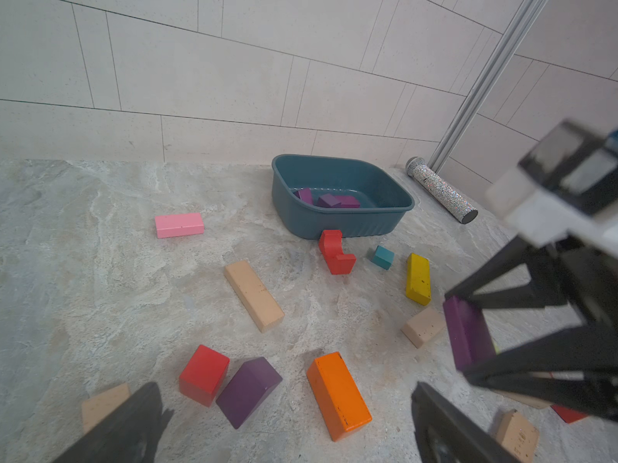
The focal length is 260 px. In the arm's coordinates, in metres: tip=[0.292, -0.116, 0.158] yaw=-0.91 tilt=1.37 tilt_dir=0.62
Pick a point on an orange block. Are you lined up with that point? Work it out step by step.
Orange block: at (343, 407)
Spot straight below the gripper: below the image
Error right in the image ≈ 0.074 m
Error up in the image ≈ 0.044 m
Image right, in the arm's axes = (cos(yaw), sin(yaw)) = (cos(-0.91), sin(-0.91)) = (0.614, -0.790)
Image up, in the arm's axes = (-sin(yaw), cos(yaw)) = (0.790, 0.614)
Move = error right × image right + error up × image up = 0.074 × (0.614, -0.790) + 0.044 × (0.790, 0.614) = (0.080, -0.031) m
Target = tip + move = (0.292, -0.116) + (0.080, -0.031) = (0.372, -0.147) m
Length of the move = √(0.080² + (-0.031)²) = 0.086 m
Lined up (within 0.02 m)? 0.086 ≥ 0.02, so no
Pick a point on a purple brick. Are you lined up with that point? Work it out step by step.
Purple brick: at (255, 380)
Spot straight below the gripper: below the image
Error right in the image ≈ -0.002 m
Error up in the image ≈ 0.056 m
Image right, in the arm's axes = (cos(yaw), sin(yaw)) = (cos(-0.91), sin(-0.91)) = (0.614, -0.790)
Image up, in the arm's axes = (-sin(yaw), cos(yaw)) = (0.790, 0.614)
Move = error right × image right + error up × image up = -0.002 × (0.614, -0.790) + 0.056 × (0.790, 0.614) = (0.043, 0.036) m
Target = tip + move = (0.292, -0.116) + (0.043, 0.036) = (0.335, -0.080) m
Length of the move = √(0.043² + 0.036²) = 0.056 m
Lined up (within 0.02 m)? 0.056 ≥ 0.02, so no
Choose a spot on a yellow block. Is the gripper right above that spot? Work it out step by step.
Yellow block: at (418, 264)
Spot straight below the gripper: below the image
Error right in the image ≈ 0.233 m
Error up in the image ≈ 0.249 m
Image right, in the arm's axes = (cos(yaw), sin(yaw)) = (cos(-0.91), sin(-0.91)) = (0.614, -0.790)
Image up, in the arm's axes = (-sin(yaw), cos(yaw)) = (0.790, 0.614)
Move = error right × image right + error up × image up = 0.233 × (0.614, -0.790) + 0.249 × (0.790, 0.614) = (0.340, -0.031) m
Target = tip + move = (0.292, -0.116) + (0.340, -0.031) = (0.632, -0.147) m
Length of the move = √(0.340² + (-0.031)²) = 0.341 m
Lined up (within 0.02 m)? 0.341 ≥ 0.02, so no
